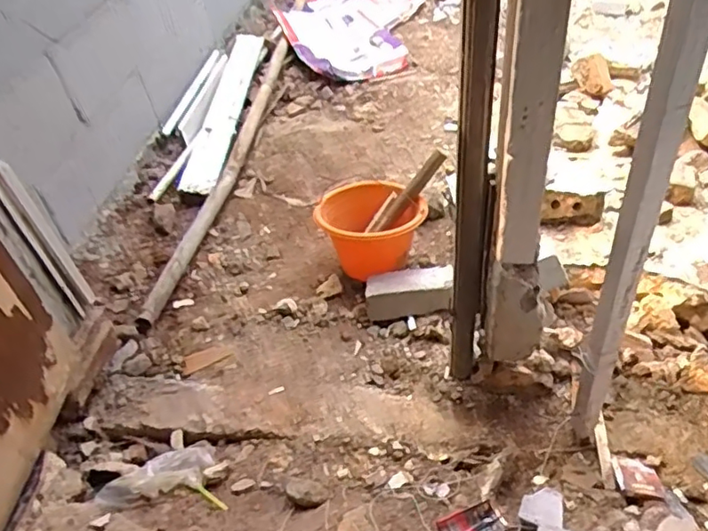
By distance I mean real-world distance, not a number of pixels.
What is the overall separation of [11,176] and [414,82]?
145.0 centimetres

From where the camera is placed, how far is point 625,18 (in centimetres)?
250.5

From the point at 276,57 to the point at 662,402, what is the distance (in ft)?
5.523

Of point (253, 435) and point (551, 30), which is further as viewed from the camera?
point (253, 435)

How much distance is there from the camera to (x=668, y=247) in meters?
1.228

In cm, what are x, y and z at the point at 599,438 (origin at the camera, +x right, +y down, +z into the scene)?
(45.6, 32.3, 106.4)

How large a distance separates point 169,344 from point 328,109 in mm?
1072

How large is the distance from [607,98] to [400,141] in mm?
685

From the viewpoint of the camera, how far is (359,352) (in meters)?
1.284

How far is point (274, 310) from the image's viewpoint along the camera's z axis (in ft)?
4.464

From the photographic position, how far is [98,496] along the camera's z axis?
1.045 meters

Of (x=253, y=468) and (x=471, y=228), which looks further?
(x=253, y=468)

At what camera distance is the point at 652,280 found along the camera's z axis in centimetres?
118.2

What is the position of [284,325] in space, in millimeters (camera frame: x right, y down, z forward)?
(-154, 136, 1347)

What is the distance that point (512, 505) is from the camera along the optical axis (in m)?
0.992

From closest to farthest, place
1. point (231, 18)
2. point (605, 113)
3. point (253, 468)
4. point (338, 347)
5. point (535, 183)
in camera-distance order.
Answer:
point (535, 183), point (253, 468), point (338, 347), point (605, 113), point (231, 18)

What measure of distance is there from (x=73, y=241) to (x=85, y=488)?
71.4 cm

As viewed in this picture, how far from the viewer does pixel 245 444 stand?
115.6 cm

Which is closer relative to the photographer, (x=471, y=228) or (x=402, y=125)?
(x=471, y=228)

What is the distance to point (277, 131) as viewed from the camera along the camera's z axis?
1988mm

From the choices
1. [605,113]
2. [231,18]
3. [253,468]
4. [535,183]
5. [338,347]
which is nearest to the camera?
[535,183]

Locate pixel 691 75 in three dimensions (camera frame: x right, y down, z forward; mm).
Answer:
(343, -194, 585)

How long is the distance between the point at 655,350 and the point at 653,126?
0.669 m
